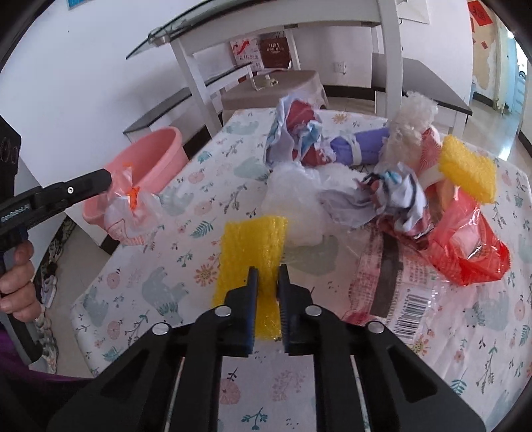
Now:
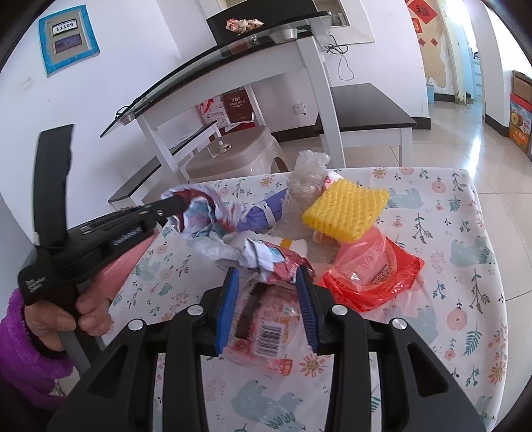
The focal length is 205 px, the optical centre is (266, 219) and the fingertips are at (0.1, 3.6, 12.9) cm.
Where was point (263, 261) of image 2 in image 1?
[418, 201]
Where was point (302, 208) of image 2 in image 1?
[409, 154]
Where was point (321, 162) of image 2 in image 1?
[431, 111]
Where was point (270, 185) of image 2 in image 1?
[345, 123]
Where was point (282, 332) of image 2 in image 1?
[428, 305]
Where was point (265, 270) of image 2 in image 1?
[414, 215]
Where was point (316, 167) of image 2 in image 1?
[427, 114]
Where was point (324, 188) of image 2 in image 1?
[431, 140]
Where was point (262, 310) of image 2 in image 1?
[407, 273]
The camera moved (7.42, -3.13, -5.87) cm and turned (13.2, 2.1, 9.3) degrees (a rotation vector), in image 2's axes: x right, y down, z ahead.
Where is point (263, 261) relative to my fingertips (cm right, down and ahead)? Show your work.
Match in image 1: (418, 201)
Lens distortion: too large to triangulate
Depth by eye ≈ 14.5 cm
Right of the camera = (x − centre x) × depth ÷ focal length = (263 − 266) × 14.5 ÷ 205 = -0.2 cm
Down from the camera = (y − centre y) × depth ÷ focal length = (261 − 219) × 14.5 ÷ 205 = 3.0 cm
Offset = (right, down, depth) − fingertips = (-0.2, 3.0, 14.5) − (0.1, 3.6, 12.9) = (-0.3, -0.6, 1.6) cm
Between the fingers? no
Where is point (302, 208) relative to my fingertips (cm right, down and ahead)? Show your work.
Match in image 1: (409, 154)
Lens distortion: too large to triangulate
Depth by eye ≈ 21.5 cm
Right of the camera = (x − centre x) × depth ÷ focal length = (302 − 266) × 21.5 ÷ 205 = 3.8 cm
Down from the camera = (y − centre y) × depth ÷ focal length = (208 − 219) × 21.5 ÷ 205 = -1.2 cm
Offset = (right, down, depth) − fingertips = (3.8, -1.2, 21.5) − (0.1, 3.6, 12.9) = (3.7, -4.8, 8.6) cm
Between the fingers? no
